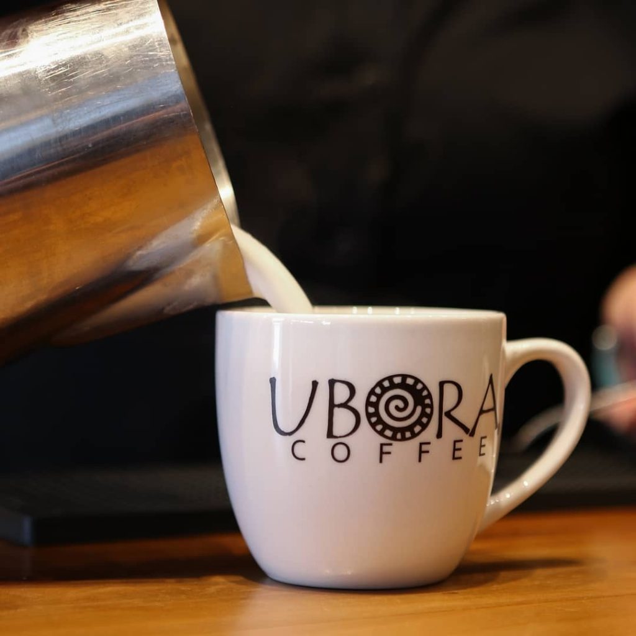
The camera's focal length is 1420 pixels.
The picture puts the white ceramic mug at a depth of 411mm.
The z-distance from the camera to the point at (499, 367) is 432mm.
Measured in 3D, the distance from the mug handle located at (563, 429) to the white ceramic mug located at (374, 437) is 78mm.
Between the point at (109, 15) and the point at (145, 228), the distance is 64mm.
The point at (499, 367) lies at a distance from the point at (86, 226) of about 131mm.
The mug handle appears at a camera distance of 457mm.
